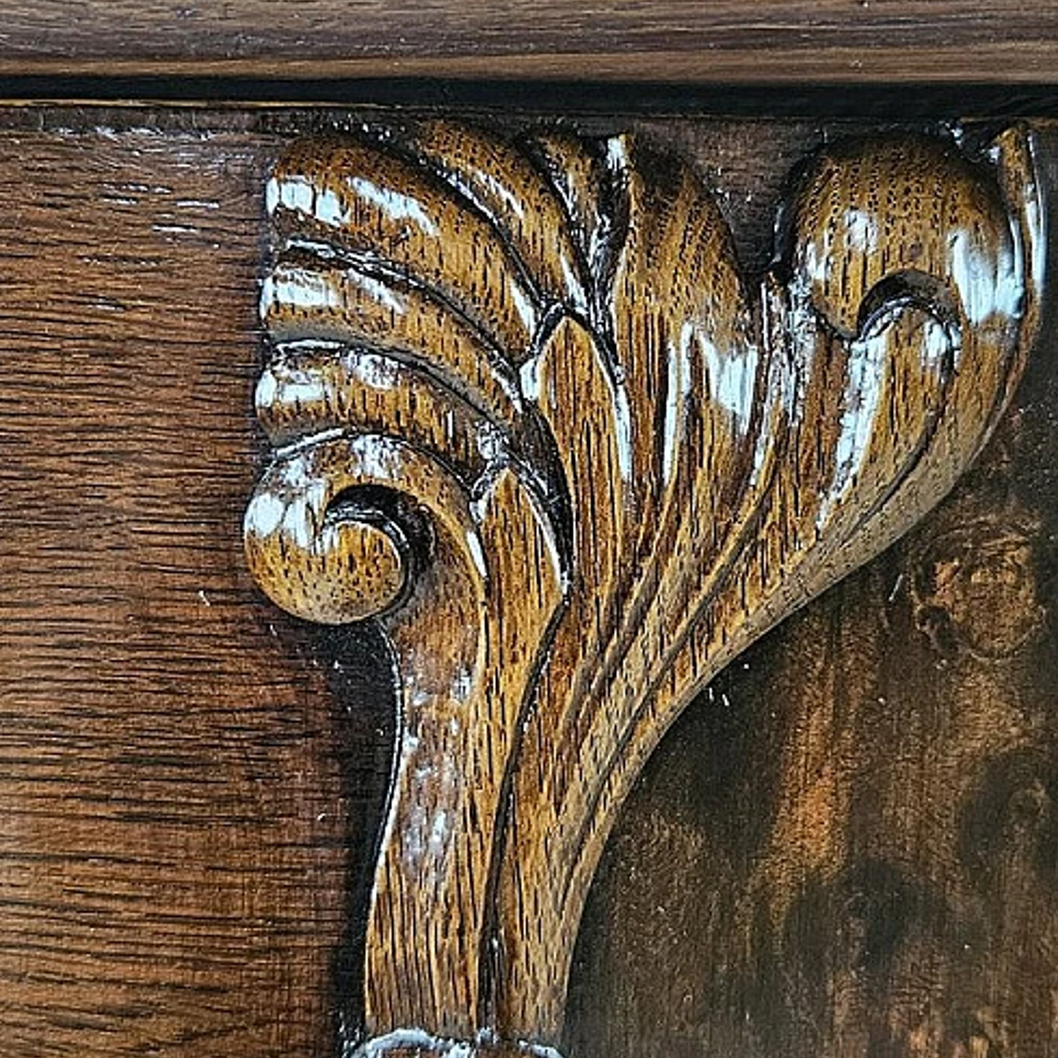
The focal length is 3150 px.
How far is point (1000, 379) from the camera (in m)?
0.390
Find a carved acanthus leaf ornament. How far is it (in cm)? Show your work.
Location: (591, 474)
Edge pixels: (366, 1024), (855, 141)
Apparent size = √((855 - 366)² + (1024 - 141)²) = 1009 px
Real size ≈ 12.5 cm
Depth = focal length · real size / apparent size = 3150 · 12.5 / 1009 = 39.0 cm
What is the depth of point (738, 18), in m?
0.359
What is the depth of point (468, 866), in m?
0.396
